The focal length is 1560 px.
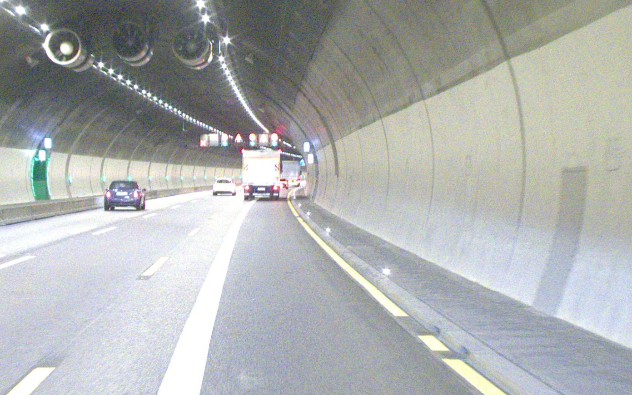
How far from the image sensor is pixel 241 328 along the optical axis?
638 inches

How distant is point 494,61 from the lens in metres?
22.1

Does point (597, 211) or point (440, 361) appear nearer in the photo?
point (440, 361)

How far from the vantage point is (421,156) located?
1365 inches

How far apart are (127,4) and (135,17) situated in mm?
3924

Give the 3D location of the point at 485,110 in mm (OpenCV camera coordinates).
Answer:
(2594, -1333, 23990)

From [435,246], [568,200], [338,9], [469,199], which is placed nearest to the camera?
[568,200]

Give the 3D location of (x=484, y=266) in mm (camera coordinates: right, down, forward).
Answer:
(2453, 994, 22771)

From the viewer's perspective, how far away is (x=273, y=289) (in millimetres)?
21970

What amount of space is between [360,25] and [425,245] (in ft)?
20.6

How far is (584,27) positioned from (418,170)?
19.4 m

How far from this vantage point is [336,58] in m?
46.5

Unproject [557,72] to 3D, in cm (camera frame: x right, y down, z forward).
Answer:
(277, -142, 1800)

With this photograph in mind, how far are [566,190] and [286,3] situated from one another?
2636 cm

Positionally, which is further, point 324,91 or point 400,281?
point 324,91

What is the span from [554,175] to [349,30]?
19535mm

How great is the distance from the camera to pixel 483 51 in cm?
2246

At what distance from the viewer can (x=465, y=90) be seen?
2555 centimetres

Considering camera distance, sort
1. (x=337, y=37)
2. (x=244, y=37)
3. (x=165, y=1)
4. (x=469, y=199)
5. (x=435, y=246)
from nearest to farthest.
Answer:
(x=469, y=199) < (x=435, y=246) < (x=337, y=37) < (x=165, y=1) < (x=244, y=37)

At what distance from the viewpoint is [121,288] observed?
2180 centimetres

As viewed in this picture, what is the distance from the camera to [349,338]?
15.3m

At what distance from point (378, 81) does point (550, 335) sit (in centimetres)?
2543

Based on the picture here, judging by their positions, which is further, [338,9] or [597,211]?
[338,9]
